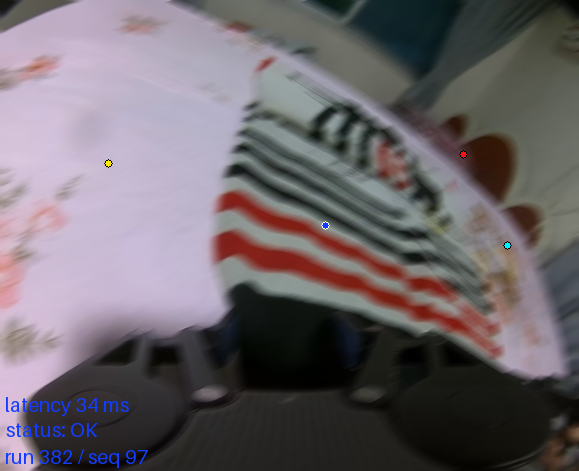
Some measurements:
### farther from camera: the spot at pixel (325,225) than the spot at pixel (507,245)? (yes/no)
No

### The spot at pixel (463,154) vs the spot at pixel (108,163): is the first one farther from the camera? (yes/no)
Yes

